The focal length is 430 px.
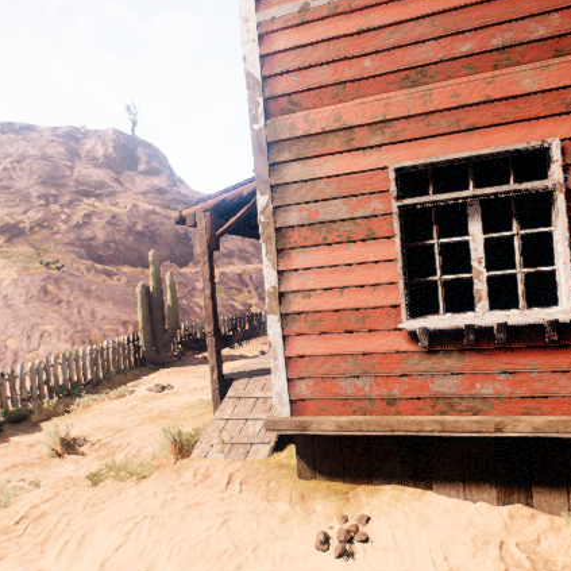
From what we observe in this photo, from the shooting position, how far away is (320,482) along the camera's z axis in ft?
14.1

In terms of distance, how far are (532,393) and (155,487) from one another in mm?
3822

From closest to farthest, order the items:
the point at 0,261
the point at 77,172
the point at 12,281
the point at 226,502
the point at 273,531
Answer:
the point at 273,531, the point at 226,502, the point at 12,281, the point at 0,261, the point at 77,172

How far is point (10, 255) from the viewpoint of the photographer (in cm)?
2069

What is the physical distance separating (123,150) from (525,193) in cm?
5037

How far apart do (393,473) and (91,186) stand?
3968 cm

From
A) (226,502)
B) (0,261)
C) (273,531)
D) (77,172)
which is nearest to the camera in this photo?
(273,531)

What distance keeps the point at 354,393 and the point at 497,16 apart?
3570 millimetres

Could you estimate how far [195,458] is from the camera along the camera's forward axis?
538 centimetres

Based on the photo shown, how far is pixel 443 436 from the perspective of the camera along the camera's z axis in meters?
3.91

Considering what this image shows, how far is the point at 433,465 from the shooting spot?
395cm

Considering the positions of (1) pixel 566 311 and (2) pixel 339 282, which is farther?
(2) pixel 339 282

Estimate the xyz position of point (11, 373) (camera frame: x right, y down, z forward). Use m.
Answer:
(-5.02, 1.63, 8.46)

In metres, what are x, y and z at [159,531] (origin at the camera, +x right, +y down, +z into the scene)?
(-1.08, 2.15, 3.88)

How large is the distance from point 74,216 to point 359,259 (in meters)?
29.1

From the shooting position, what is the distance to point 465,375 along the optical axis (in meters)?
3.74

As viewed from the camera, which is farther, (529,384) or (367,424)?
(367,424)

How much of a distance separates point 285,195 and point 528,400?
291 cm

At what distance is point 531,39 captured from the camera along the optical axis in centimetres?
347

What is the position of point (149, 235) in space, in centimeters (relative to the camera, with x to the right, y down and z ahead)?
(-892, -330, 2961)

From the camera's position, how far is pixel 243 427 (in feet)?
18.7

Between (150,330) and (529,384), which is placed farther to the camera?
(150,330)

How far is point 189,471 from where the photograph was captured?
5.00 meters
